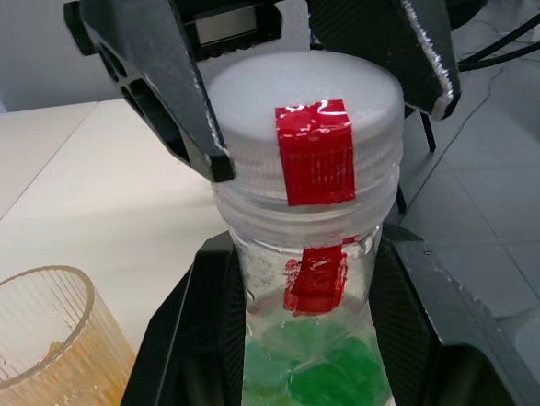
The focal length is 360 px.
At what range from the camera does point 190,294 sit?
0.066 meters

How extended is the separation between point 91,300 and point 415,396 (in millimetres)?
156

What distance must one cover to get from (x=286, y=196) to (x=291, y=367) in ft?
0.167

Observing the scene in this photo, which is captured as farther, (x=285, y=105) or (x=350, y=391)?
(x=350, y=391)

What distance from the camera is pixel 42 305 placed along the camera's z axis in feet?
0.648

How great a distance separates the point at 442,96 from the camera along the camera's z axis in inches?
2.60

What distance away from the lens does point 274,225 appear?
66 mm

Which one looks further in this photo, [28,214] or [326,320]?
[28,214]

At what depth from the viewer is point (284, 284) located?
74 mm

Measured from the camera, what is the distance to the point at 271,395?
0.093 metres

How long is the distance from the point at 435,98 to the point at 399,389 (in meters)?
0.055

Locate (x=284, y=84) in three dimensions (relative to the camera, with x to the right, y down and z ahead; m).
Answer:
(0.003, -0.021, 0.064)

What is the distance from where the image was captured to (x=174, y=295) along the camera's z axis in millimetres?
66

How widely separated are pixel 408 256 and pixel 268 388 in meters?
0.052

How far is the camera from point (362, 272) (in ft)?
0.242

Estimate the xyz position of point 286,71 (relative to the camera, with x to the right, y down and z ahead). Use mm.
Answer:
(3, -23, 65)

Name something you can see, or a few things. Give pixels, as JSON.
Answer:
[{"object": "glass", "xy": [29, 335]}]
